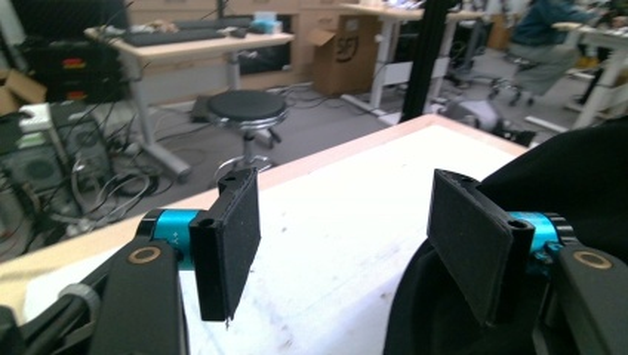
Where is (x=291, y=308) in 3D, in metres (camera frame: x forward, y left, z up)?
(0.340, 0.025, -0.139)

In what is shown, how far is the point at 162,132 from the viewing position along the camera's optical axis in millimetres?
2034

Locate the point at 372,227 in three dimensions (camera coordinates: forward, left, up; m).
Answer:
(0.455, -0.082, -0.071)

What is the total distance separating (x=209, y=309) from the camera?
7.5 centimetres

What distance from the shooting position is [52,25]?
213.6cm

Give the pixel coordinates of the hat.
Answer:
(578,170)

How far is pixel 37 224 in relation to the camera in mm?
1188

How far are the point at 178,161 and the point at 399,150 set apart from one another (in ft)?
4.255

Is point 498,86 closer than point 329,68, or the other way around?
point 329,68

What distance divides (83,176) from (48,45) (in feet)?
4.214

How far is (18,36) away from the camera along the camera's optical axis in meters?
2.131

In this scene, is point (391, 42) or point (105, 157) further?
point (391, 42)

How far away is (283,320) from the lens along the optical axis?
0.328m

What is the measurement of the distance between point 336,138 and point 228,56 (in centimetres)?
83.3

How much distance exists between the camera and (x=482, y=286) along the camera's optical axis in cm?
7.5

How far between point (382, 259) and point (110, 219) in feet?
4.289

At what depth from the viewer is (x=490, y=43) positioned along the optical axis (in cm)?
469.2
